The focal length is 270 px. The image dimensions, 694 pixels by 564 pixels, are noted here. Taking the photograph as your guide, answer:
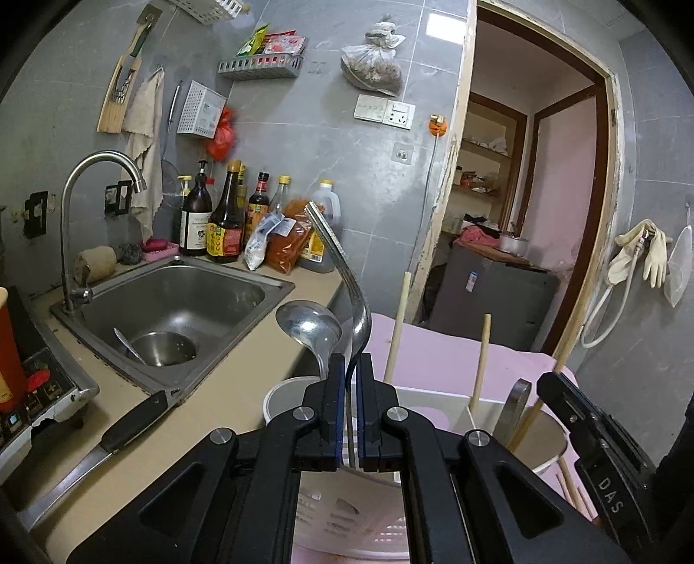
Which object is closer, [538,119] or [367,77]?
[367,77]

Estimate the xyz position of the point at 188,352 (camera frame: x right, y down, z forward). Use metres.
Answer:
(-0.327, 0.121, 0.464)

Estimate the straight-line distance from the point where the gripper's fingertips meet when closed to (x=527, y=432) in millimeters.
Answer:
149

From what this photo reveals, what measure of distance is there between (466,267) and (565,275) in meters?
0.561

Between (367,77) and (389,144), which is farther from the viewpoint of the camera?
(389,144)

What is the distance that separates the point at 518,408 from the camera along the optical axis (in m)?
0.139

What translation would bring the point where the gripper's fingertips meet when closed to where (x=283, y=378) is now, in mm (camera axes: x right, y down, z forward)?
(-79, 70, 177)

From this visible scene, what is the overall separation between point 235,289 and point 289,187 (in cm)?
36.7

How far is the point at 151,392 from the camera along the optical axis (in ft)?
0.696

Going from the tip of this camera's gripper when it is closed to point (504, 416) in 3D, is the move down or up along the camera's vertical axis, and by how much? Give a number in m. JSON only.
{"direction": "down", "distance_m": 0.048}

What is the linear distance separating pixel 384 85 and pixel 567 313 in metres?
1.084

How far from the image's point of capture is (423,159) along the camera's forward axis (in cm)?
68.3

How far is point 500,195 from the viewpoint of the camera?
5.905ft

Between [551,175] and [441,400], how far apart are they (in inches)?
73.08

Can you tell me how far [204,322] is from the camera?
1.919ft

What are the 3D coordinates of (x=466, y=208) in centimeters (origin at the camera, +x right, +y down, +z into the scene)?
(94.3, -67.3, 191.5)

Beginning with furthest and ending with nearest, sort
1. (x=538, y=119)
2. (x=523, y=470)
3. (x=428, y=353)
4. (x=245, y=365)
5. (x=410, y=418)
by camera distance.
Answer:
(x=538, y=119)
(x=428, y=353)
(x=245, y=365)
(x=410, y=418)
(x=523, y=470)

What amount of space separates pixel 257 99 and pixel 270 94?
0.048m

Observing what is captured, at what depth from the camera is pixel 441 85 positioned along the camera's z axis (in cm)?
59.2

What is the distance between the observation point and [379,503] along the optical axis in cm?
9.2

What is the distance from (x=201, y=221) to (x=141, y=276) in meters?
0.222

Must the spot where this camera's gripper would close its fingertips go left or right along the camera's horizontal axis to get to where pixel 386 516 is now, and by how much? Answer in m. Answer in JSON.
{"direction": "right", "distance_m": 0.019}

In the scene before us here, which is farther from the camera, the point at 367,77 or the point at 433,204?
the point at 433,204

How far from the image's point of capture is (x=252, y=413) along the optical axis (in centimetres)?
24.2

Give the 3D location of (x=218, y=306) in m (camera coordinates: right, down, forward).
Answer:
(-0.313, 0.034, 0.589)

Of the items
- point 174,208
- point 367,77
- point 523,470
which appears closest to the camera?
point 523,470

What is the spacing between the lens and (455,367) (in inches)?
15.83
